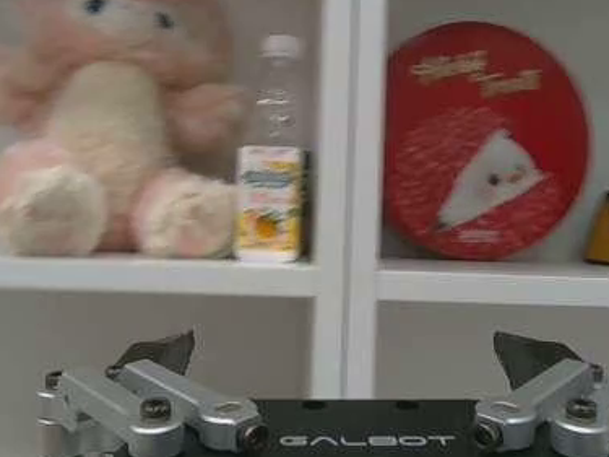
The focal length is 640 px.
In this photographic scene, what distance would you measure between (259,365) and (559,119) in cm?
35.7

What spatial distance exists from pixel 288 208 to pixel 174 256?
3.23 inches

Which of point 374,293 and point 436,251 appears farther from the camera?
point 436,251

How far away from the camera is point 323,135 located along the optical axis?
1.266 ft

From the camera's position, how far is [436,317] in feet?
2.04

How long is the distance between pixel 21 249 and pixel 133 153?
0.12m

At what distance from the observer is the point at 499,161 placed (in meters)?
0.55

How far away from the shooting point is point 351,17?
384mm

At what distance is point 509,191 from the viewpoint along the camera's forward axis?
0.55 meters

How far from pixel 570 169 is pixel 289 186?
0.911 feet

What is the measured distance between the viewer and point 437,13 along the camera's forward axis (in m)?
0.62

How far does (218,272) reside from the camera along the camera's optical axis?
38.2 cm

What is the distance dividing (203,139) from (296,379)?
253 mm

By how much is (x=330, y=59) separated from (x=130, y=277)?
0.18 metres

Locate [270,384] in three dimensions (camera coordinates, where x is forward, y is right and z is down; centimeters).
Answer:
(61.5, -3.3, 14.9)

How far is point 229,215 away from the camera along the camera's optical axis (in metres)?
0.43

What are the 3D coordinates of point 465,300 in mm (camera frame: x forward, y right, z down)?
(389, 98, 44)

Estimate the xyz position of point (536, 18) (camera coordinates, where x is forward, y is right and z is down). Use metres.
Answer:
(0.620, 0.232, -0.210)

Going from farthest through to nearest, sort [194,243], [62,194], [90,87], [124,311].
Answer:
[124,311]
[90,87]
[194,243]
[62,194]

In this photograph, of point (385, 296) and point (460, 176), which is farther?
point (460, 176)

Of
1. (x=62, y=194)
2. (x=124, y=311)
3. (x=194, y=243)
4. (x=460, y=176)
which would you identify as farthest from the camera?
(x=124, y=311)

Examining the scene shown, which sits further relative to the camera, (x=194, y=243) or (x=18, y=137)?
(x=18, y=137)

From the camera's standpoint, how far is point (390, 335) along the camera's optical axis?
623 millimetres
